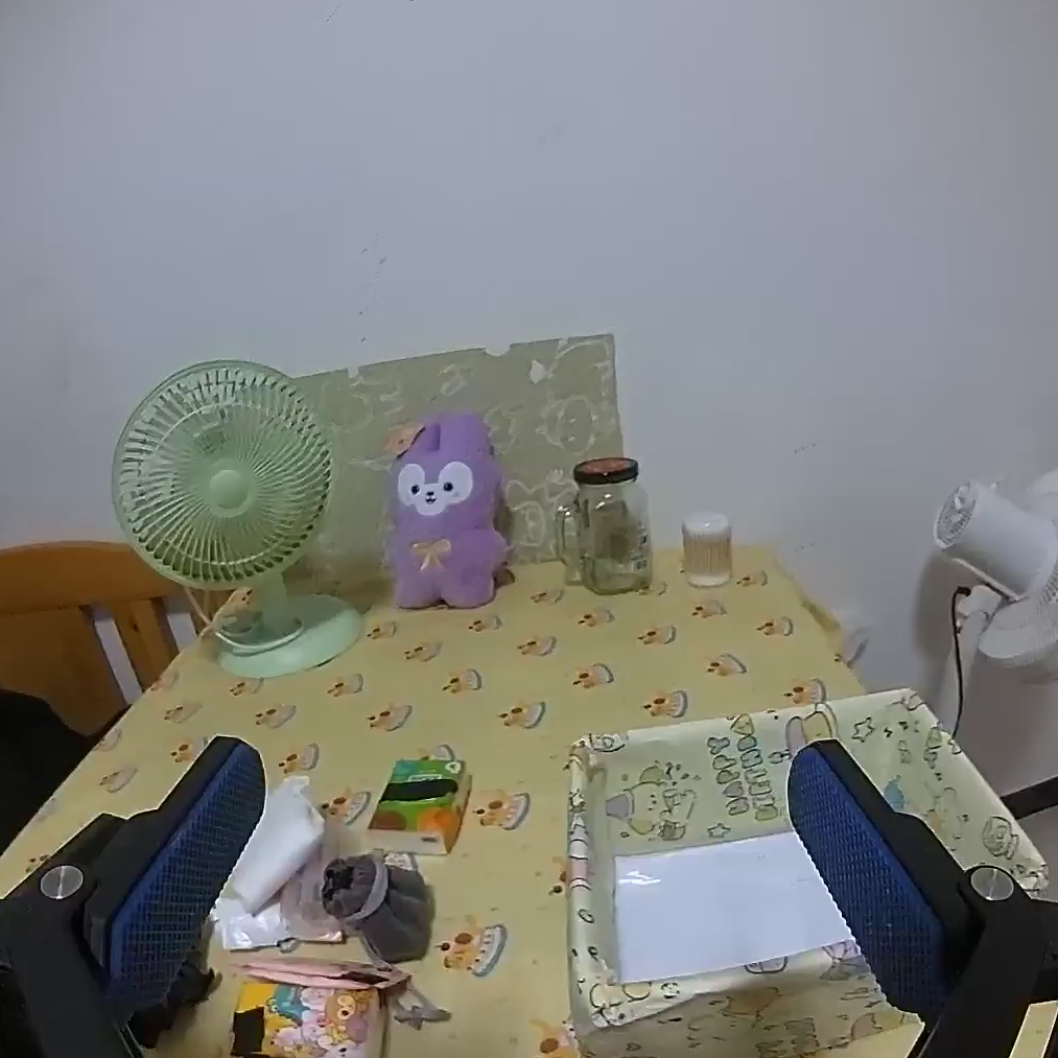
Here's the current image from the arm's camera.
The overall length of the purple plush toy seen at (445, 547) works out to 22.6 centimeters.
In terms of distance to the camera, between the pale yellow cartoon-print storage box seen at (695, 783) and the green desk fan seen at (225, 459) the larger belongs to the green desk fan.
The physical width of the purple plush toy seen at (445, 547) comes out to 12.1 centimeters.
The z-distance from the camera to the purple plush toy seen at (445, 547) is 71.1 centimeters.
